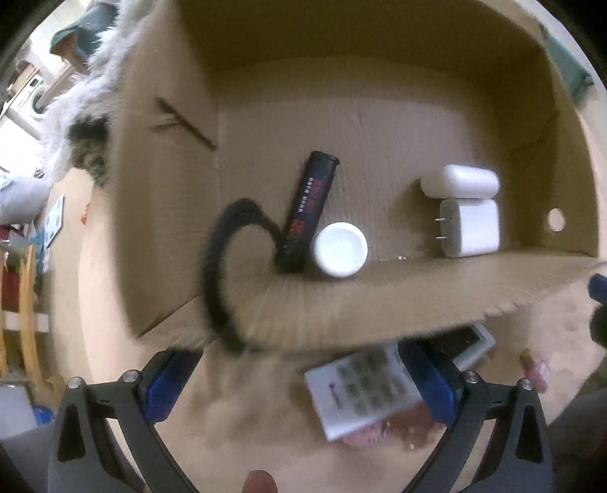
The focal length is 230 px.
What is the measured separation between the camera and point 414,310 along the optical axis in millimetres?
71

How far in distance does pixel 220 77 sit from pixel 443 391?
22.3 centimetres

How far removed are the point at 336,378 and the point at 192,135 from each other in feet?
0.511

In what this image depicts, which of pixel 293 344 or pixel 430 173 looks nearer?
pixel 293 344

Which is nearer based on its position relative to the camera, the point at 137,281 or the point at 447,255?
the point at 137,281

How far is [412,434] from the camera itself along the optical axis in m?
0.103

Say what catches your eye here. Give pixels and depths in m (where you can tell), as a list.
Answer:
- open brown cardboard box (379, 125): 0.131 m
- white cylindrical capped container (339, 248): 0.094 m
- white rounded case (459, 182): 0.099 m
- black looped cord (212, 273)

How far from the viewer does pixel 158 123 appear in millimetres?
78

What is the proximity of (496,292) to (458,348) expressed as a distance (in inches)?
2.12

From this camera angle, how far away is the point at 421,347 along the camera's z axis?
88 mm

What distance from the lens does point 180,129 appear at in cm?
9.6

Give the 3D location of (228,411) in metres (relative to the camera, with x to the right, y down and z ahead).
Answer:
(-0.044, 0.095, 0.116)

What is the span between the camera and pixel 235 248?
13.9 centimetres

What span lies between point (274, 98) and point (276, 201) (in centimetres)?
7.5

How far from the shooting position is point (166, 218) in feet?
0.290

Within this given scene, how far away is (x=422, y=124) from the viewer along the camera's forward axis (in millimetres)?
129

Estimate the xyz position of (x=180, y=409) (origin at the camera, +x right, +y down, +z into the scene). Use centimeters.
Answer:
(-8.1, 10.2, 11.7)

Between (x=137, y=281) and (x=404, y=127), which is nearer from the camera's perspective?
(x=137, y=281)
